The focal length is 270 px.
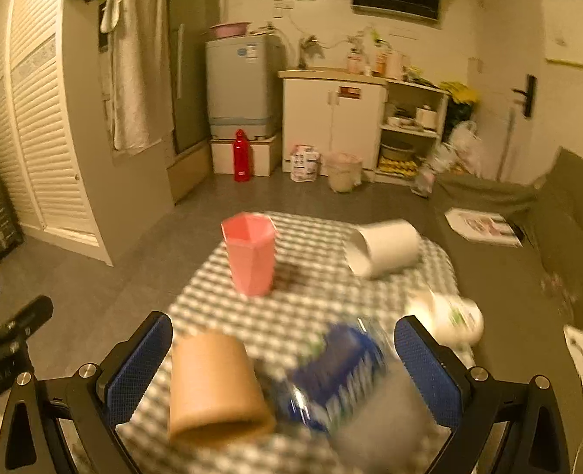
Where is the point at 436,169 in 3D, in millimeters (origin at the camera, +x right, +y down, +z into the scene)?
(1071, -494, 1725)

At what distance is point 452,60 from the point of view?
1560 millimetres

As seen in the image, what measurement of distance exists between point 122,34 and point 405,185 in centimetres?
210.3

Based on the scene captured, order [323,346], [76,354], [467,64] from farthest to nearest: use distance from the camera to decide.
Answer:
[467,64] > [76,354] > [323,346]

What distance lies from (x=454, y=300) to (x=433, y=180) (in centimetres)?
90.8

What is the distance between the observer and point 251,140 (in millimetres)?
1869

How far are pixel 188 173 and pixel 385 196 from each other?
1390 mm

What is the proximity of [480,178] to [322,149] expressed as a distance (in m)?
1.198

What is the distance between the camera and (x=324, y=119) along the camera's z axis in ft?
5.810

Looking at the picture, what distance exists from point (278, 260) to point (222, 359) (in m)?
0.231

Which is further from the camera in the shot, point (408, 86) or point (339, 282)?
point (408, 86)

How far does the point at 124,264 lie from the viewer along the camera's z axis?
112.0 cm

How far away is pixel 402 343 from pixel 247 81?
75.22 inches

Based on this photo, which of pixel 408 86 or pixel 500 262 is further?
pixel 408 86

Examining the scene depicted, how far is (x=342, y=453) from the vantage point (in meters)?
0.177

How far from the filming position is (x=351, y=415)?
0.176 m

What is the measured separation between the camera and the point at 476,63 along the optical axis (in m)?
1.411

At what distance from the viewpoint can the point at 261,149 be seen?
73.94 inches

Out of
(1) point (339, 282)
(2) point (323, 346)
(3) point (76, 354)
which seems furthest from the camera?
(3) point (76, 354)

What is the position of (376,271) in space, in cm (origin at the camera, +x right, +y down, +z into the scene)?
(12.0, 4.8, 36.1)

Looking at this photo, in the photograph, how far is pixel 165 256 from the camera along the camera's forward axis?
118.8 centimetres

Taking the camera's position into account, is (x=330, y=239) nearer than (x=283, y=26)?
Yes

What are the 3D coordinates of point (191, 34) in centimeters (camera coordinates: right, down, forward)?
(-67.3, -138.3, 133.5)
